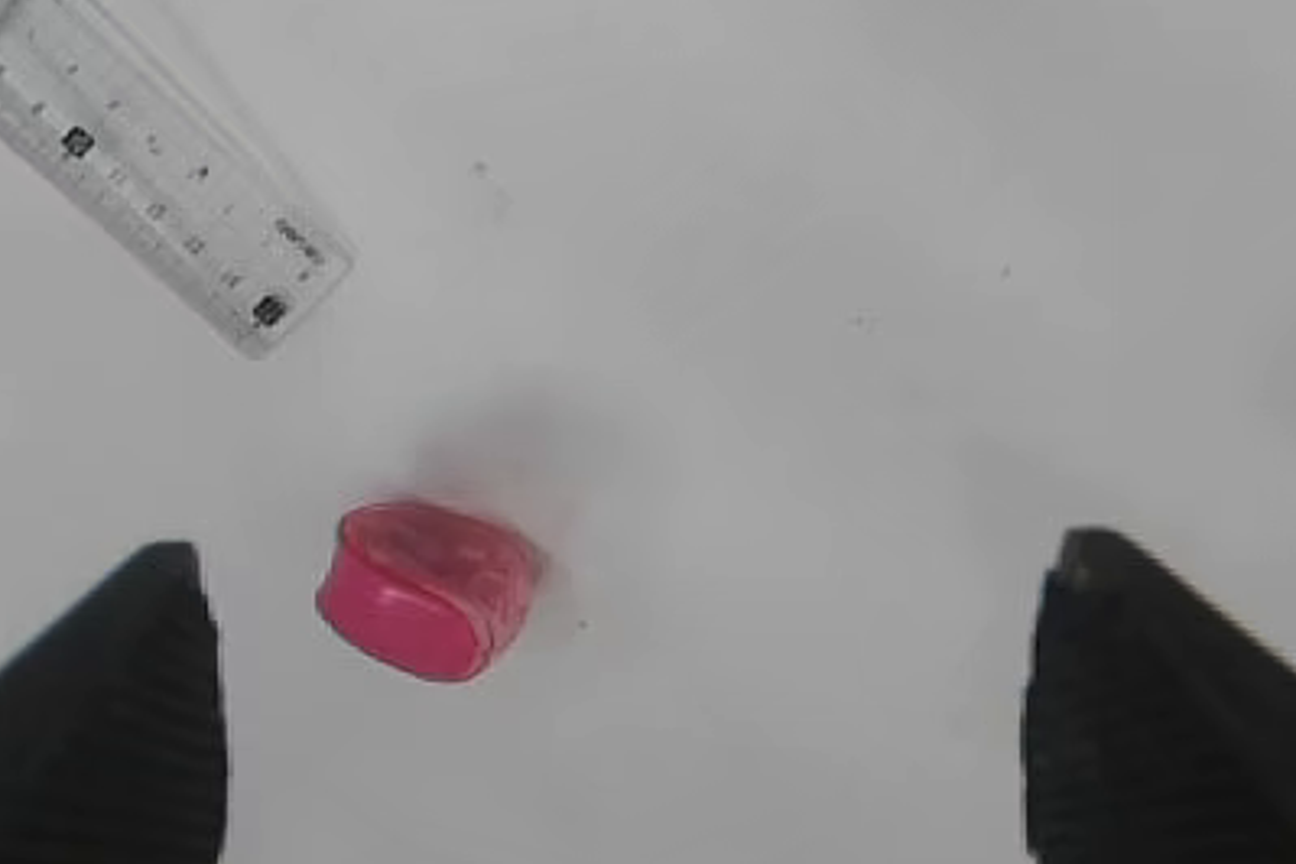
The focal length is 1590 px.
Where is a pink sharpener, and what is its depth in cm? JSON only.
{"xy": [433, 586], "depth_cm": 29.8}
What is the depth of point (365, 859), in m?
0.35
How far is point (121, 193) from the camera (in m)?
0.32
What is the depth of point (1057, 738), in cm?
11.1
